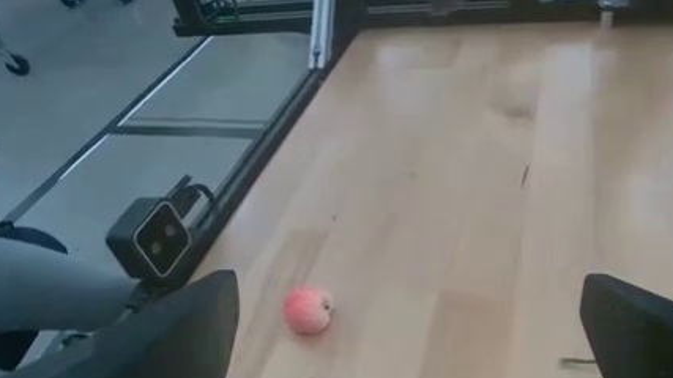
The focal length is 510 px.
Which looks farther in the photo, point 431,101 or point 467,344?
point 431,101

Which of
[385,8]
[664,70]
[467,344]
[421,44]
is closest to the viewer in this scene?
[467,344]

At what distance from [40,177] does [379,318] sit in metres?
2.442

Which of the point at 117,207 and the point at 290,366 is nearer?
the point at 290,366

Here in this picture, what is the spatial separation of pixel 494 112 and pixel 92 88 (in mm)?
3020

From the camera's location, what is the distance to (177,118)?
2495mm

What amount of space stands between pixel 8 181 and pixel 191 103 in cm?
89.1

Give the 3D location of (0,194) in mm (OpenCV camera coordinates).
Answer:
(-1479, 28, 2321)

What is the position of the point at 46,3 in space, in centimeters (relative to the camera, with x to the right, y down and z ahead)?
(-253.3, -161.7, 467.0)

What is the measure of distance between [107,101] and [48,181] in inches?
26.93

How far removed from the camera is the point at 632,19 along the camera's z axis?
555mm

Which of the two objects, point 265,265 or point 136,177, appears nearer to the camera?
point 265,265

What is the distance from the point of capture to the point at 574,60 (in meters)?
0.514

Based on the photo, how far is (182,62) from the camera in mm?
3064

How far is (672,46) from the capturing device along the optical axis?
496mm

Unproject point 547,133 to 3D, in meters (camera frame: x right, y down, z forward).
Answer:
(0.184, -0.049, 0.433)

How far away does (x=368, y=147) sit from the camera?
18.65 inches

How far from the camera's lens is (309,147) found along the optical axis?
19.51 inches

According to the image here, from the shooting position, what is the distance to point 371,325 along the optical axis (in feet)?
1.045

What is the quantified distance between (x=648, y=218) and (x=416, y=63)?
0.319m

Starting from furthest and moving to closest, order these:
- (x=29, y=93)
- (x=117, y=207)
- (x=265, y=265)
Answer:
(x=29, y=93), (x=117, y=207), (x=265, y=265)

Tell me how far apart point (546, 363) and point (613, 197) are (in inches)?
5.95

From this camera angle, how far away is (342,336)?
317 millimetres
